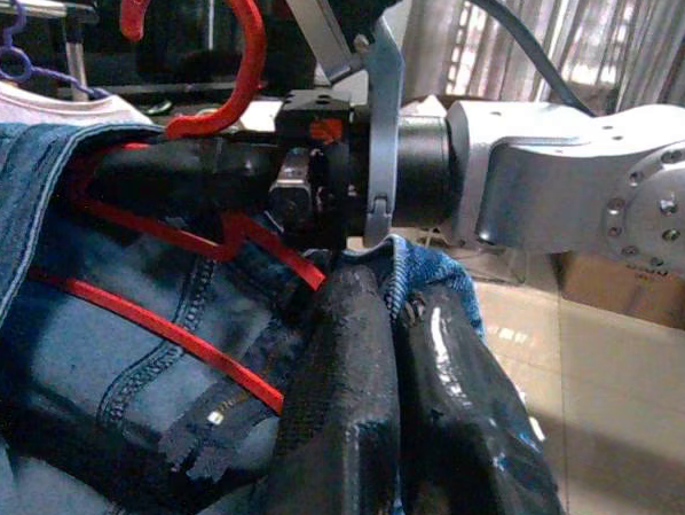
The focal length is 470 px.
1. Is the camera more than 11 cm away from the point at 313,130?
Yes.
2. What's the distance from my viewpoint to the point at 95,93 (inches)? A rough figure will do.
~25 in.
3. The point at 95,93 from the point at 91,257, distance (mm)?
~555 mm.
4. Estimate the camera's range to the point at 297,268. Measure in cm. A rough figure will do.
~18 cm.
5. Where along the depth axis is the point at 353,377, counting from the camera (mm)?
~62 mm.
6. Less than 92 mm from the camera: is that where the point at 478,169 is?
No.
